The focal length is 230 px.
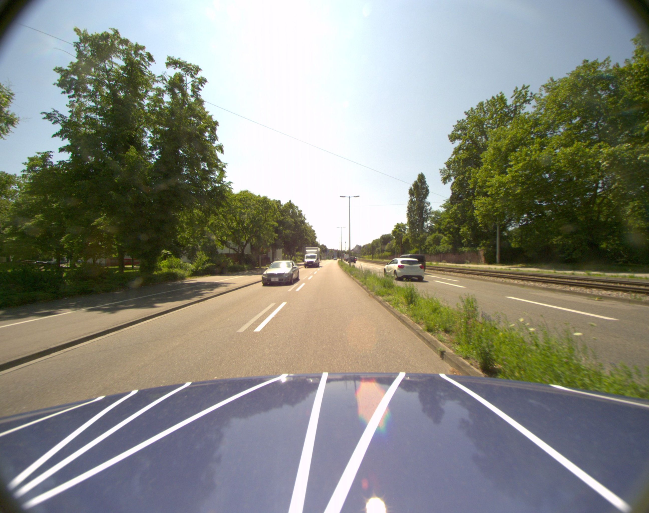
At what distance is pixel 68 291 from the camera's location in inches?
345

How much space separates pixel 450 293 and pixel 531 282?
676cm

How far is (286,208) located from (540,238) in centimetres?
3738

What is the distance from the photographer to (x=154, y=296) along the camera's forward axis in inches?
380

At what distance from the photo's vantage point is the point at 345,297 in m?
9.08

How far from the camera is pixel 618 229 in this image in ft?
67.1

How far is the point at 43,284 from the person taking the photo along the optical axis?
8059 millimetres

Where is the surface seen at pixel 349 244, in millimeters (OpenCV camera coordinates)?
(2812, -1685, 27037)

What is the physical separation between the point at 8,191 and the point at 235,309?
7496 cm

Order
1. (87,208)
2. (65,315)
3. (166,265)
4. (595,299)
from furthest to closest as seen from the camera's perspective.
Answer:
1. (166,265)
2. (87,208)
3. (595,299)
4. (65,315)

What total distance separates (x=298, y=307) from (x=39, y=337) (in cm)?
590

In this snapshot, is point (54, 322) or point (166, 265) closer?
point (54, 322)

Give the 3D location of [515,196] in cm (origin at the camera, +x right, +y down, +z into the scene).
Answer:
(1923, -631, 2306)

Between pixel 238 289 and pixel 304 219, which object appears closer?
pixel 238 289

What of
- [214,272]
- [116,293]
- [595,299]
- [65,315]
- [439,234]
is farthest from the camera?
[439,234]

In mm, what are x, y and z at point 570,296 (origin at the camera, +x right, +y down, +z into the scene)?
(10214, 1546, 9529)

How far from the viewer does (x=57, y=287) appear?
838 cm

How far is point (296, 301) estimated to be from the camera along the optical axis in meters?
8.72

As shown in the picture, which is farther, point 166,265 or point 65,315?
point 166,265

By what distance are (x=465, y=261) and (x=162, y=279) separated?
41047 mm

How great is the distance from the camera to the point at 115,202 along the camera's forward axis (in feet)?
33.0

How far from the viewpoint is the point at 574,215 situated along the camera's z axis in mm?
23030

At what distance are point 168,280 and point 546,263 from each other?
40138mm
